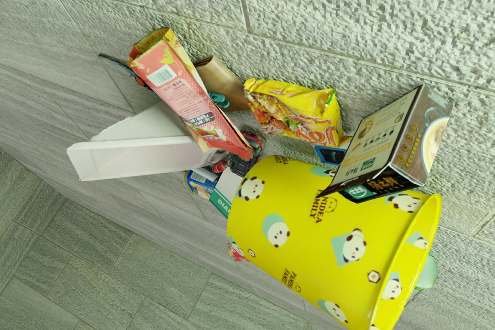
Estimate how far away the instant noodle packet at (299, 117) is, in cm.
55.3
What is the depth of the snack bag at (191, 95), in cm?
59.7
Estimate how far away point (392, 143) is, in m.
0.430
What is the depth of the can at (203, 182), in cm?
99.8
